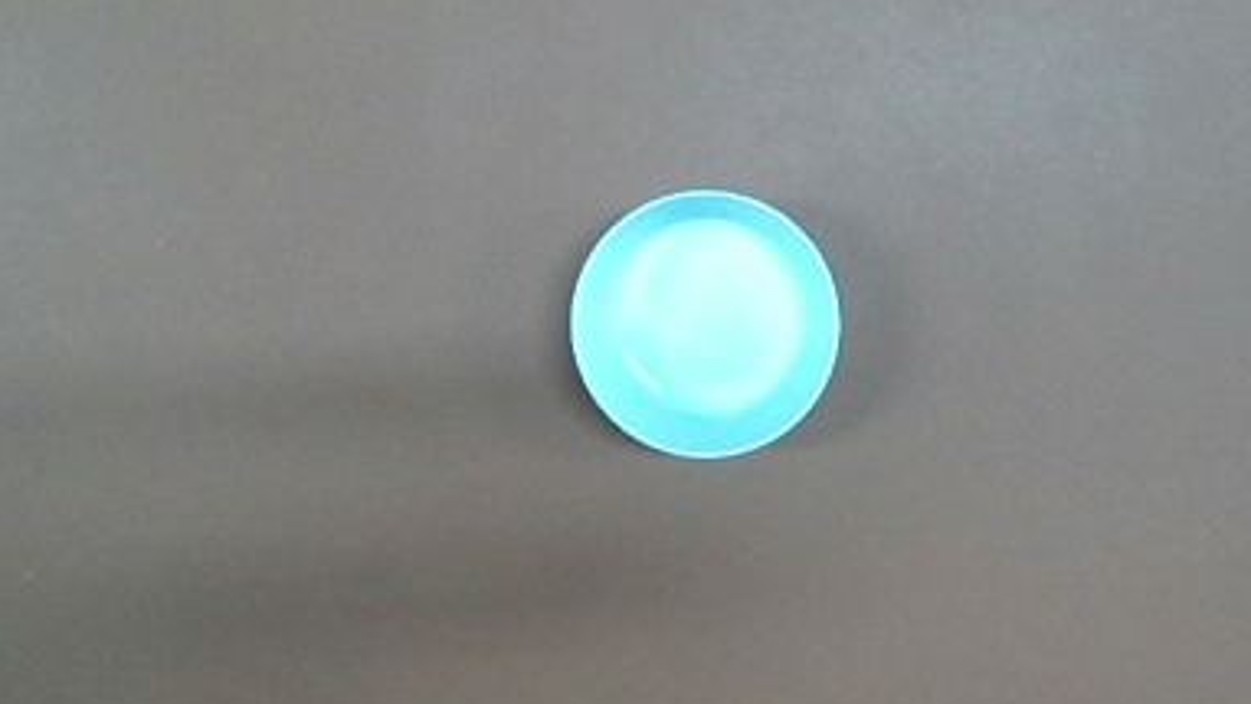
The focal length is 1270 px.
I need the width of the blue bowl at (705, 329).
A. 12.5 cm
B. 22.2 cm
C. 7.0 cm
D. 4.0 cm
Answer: A.
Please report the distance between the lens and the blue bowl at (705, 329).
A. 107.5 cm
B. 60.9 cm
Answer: B.
